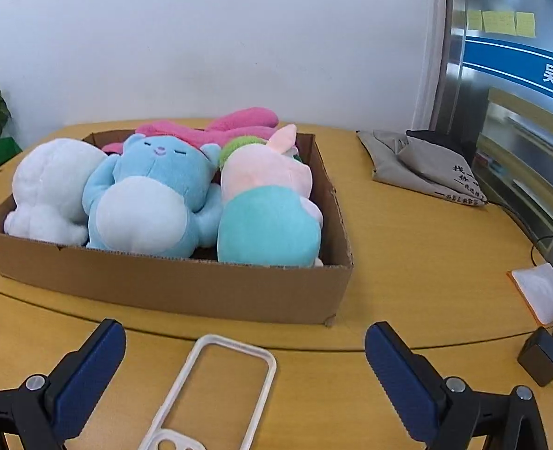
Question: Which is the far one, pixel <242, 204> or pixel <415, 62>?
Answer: Pixel <415, 62>

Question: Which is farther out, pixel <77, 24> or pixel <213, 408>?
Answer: Pixel <77, 24>

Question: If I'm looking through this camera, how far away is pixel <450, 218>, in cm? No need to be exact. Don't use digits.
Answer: Fifty centimetres

